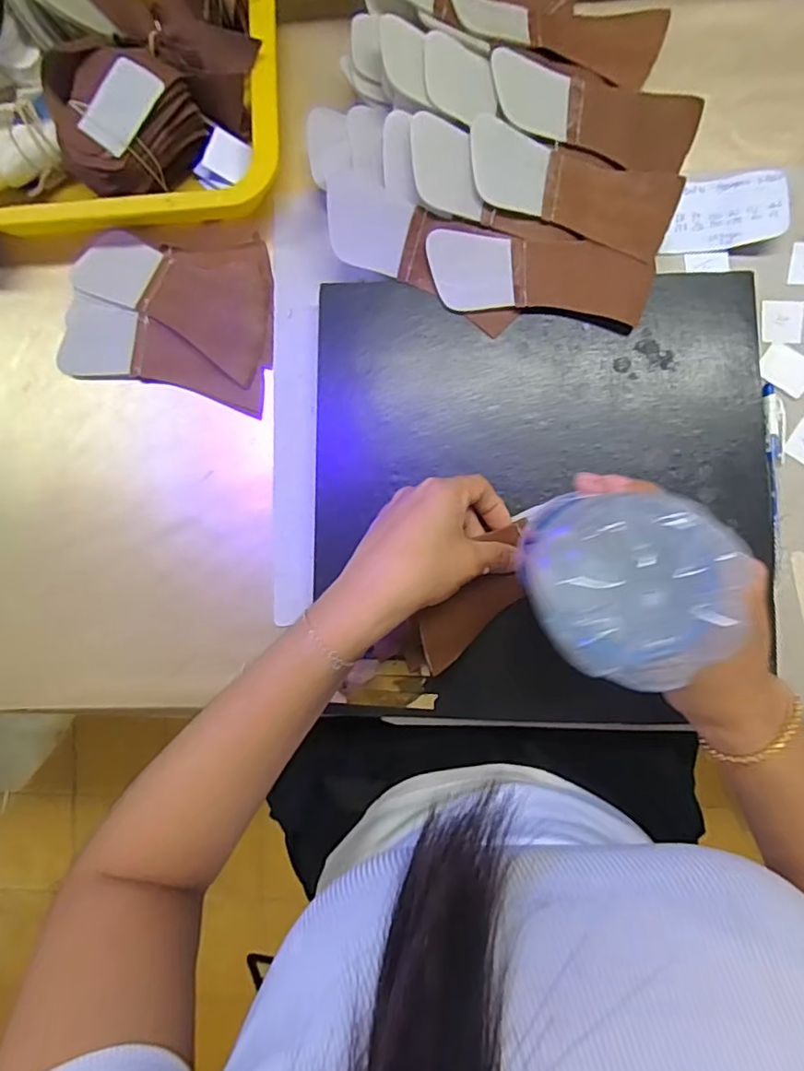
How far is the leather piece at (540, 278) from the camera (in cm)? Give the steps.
Edge pixels: (428, 265), (651, 290)
Actual size ≈ 15.3 cm
Size in the image = √((651 − 428)² + (290 − 265)²) = 224 px
Focal length ≈ 560 px
Depth = focal length × actual size ÷ size in the image = 560 × 15.3 ÷ 224 = 38.2 cm
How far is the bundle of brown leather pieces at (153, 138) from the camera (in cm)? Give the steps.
Edge pixels: (52, 122), (204, 122)
Actual size ≈ 10.8 cm
Size in the image = 204 − 52 = 152 px
Depth = focal length × actual size ÷ size in the image = 560 × 10.8 ÷ 152 = 39.8 cm
